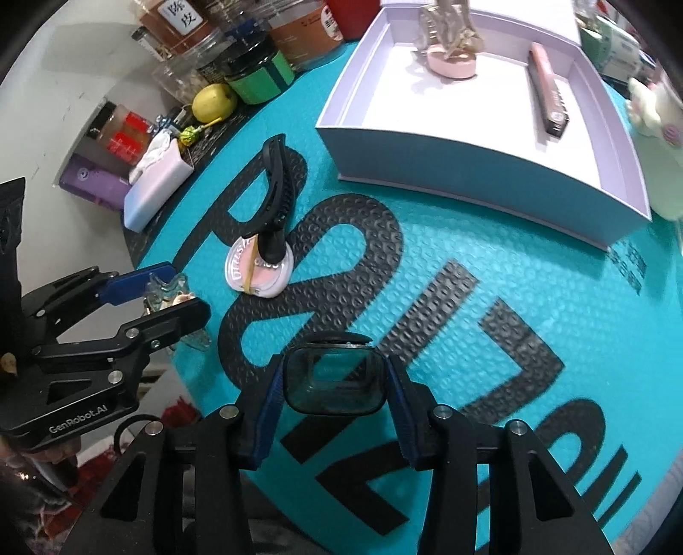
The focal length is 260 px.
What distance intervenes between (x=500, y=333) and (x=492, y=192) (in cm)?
8.7

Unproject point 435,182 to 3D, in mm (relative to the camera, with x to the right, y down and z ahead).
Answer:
(64, -70, 151)

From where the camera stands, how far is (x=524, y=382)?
0.413 feet

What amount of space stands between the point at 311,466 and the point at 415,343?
0.373 feet

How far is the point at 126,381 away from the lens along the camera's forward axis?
7.6cm

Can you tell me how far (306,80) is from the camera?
230mm

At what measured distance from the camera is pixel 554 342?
12.3 cm

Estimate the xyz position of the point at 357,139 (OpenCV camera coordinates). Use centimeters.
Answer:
(1.2, -8.9, 13.6)

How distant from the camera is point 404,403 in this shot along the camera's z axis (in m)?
0.081

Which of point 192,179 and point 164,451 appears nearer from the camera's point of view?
point 164,451

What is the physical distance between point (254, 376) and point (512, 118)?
0.976 ft

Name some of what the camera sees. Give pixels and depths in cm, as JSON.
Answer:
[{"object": "smoky square hair clip", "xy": [332, 382], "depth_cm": 10.8}, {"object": "teal mat", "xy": [490, 238], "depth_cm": 14.8}]

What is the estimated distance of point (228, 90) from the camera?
0.749 feet

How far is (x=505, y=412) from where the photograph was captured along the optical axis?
0.416 feet

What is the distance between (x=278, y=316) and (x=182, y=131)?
1.022ft

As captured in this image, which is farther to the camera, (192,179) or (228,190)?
(192,179)

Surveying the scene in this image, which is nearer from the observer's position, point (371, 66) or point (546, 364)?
point (546, 364)

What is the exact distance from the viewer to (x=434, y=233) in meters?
0.160
